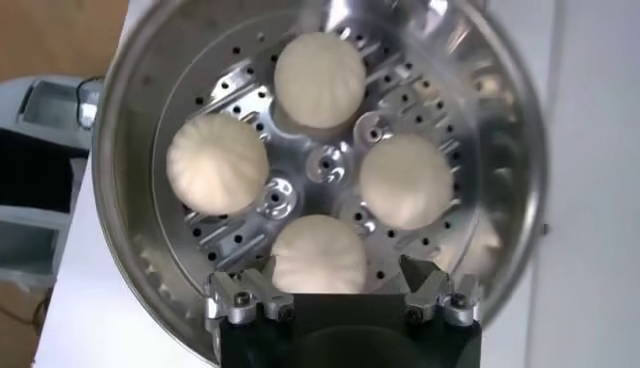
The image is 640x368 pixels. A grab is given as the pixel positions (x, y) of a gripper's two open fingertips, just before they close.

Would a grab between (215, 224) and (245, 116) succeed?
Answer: Yes

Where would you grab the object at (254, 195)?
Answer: [[216, 223], [220, 111]]

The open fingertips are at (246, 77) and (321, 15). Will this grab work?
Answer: No

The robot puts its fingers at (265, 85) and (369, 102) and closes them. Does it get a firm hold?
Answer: Yes

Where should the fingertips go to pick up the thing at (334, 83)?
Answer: [[265, 73], [371, 98]]

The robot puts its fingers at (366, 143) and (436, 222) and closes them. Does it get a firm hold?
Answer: Yes

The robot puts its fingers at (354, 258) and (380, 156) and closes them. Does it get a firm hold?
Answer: No

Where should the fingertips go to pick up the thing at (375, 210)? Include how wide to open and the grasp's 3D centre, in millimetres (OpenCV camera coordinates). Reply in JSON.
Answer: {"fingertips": [[385, 131], [418, 236]], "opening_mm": 90, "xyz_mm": [64, -2, 267]}

